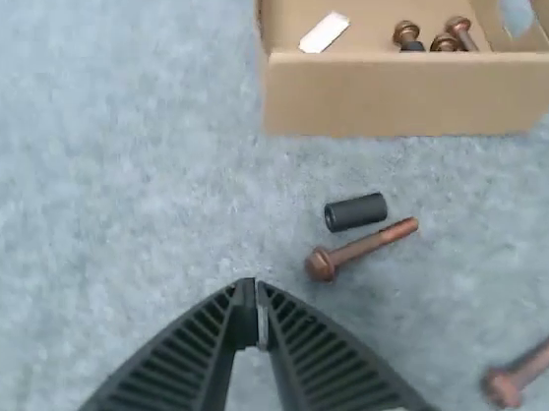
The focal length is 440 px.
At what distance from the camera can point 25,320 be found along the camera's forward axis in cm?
23.2

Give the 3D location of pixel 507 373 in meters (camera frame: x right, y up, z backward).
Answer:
(0.121, -0.087, -0.227)

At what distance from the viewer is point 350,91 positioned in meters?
0.268

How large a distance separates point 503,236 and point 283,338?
0.218m

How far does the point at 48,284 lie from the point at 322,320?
190 millimetres

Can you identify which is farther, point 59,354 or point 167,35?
point 167,35

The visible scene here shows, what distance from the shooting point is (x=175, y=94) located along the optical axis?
1.046 feet

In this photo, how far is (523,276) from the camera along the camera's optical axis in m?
0.258

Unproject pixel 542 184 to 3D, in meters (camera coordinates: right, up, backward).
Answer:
(0.178, 0.014, -0.293)

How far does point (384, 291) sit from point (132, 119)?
19.9 cm

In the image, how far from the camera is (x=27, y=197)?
269 millimetres

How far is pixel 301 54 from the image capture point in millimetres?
247

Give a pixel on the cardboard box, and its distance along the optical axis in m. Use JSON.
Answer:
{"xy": [411, 95], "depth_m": 0.273}

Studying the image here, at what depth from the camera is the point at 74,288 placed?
24.2 centimetres

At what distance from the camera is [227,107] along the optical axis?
31.5 cm

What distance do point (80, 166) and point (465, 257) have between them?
24.3 cm

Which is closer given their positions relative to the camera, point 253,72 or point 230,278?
point 230,278

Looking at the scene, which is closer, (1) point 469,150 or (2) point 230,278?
(2) point 230,278
